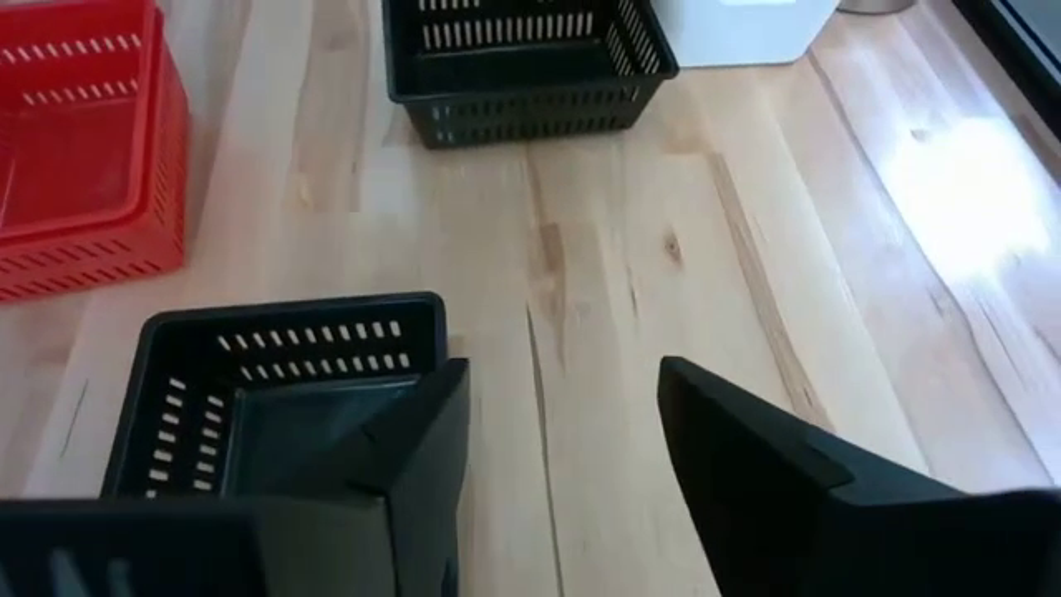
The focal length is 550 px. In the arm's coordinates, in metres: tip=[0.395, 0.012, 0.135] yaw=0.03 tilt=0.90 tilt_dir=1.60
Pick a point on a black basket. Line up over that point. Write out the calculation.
Black basket: pixel (219, 355)
Going straight down, the gripper lands at: (550, 513)
Error right in the picture: about -0.132 m
Error up in the picture: about 0.051 m
Picture right, in the arm's axes = (cos(yaw), sin(yaw)) = (cos(0.03), sin(0.03)) = (1.000, 0.030)
Picture up, in the arm's axes = (-sin(yaw), cos(yaw)) = (-0.030, 1.000)
Move = error right * picture right + error up * picture up = -0.132 * (1.000, 0.030) + 0.051 * (-0.030, 1.000) = (-0.134, 0.047) m
Goal = tip + move = (0.395, 0.012) + (-0.134, 0.047) = (0.261, 0.059) m
Distance to move = sqrt((-0.134)^2 + 0.047^2) = 0.142 m
Lined up to begin with (within 0.02 m)? 0.142 >= 0.02, so no
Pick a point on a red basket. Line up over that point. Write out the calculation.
Red basket: pixel (93, 101)
Going straight down, the gripper lands at: (550, 513)
Error right in the picture: about -0.262 m
Error up in the picture: about 0.218 m
Picture right, in the arm's axes = (cos(yaw), sin(yaw)) = (cos(0.03), sin(0.03)) = (1.000, 0.030)
Picture up, in the arm's axes = (-sin(yaw), cos(yaw)) = (-0.030, 1.000)
Move = error right * picture right + error up * picture up = -0.262 * (1.000, 0.030) + 0.218 * (-0.030, 1.000) = (-0.269, 0.210) m
Goal = tip + move = (0.395, 0.012) + (-0.269, 0.210) = (0.126, 0.222) m
Distance to move = sqrt((-0.269)^2 + 0.210^2) = 0.341 m
Lined up to begin with (within 0.02 m)? 0.341 >= 0.02, so no
